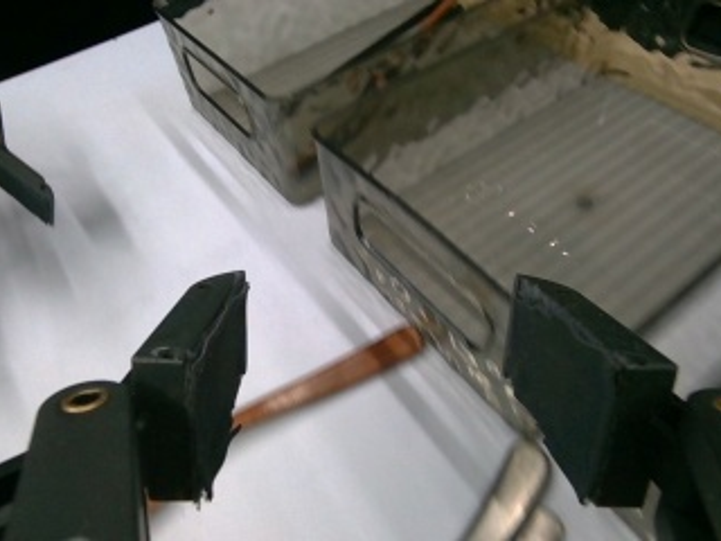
- point x=154, y=224 or point x=102, y=336 farther away: Point x=154, y=224.
- point x=50, y=145 camera depth: 13.9 in.
- camera depth of point x=336, y=327: 9.7 in.
